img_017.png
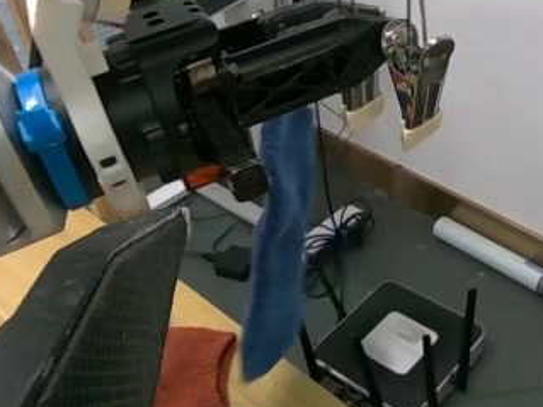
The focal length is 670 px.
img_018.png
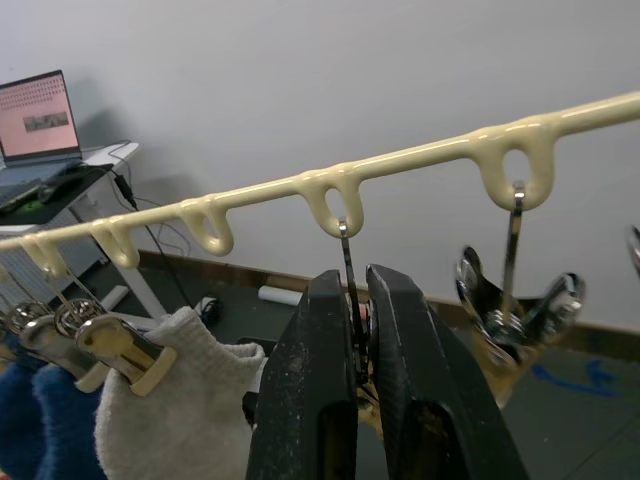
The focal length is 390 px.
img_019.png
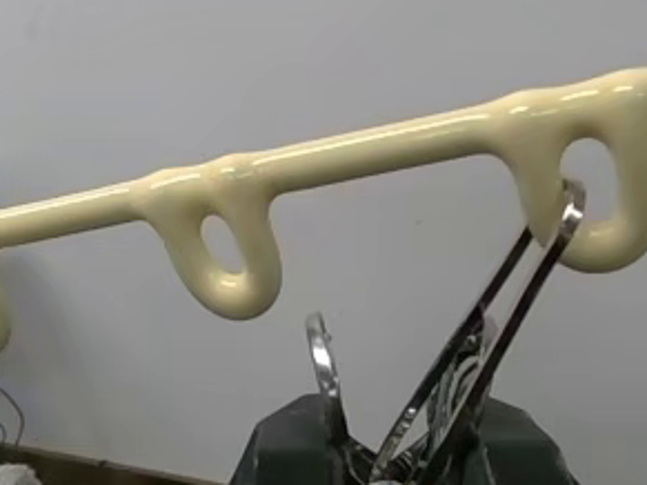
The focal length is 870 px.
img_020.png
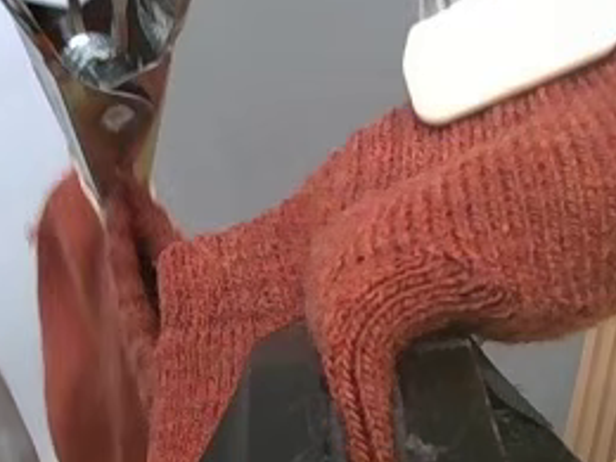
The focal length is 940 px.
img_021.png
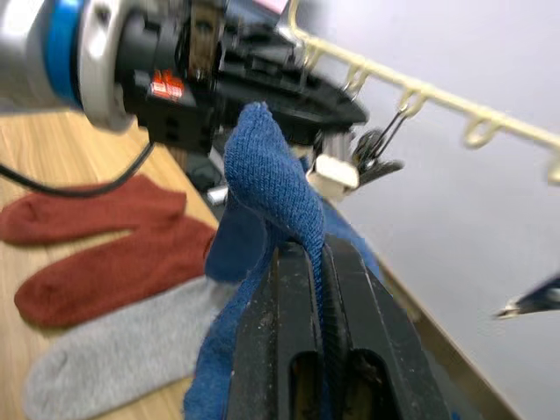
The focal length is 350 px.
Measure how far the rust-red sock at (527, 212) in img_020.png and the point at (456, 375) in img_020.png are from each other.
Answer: 1.5cm
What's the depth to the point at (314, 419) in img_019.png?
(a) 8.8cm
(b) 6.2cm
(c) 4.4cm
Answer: a
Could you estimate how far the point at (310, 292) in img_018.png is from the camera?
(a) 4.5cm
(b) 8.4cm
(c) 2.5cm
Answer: b
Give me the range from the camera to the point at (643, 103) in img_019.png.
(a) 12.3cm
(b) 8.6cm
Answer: b
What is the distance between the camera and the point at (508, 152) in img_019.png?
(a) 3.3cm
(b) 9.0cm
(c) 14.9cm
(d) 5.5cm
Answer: b
